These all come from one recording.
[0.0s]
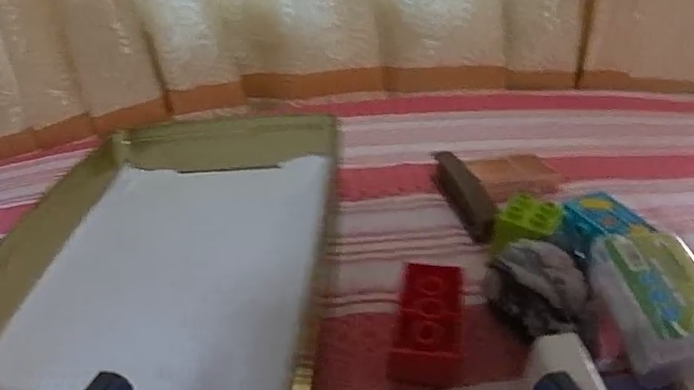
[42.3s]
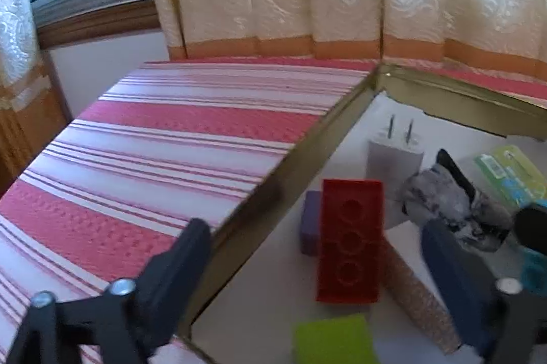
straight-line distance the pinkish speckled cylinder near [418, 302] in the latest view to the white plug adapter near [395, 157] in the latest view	9.2 cm
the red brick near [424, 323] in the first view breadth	3.1 cm
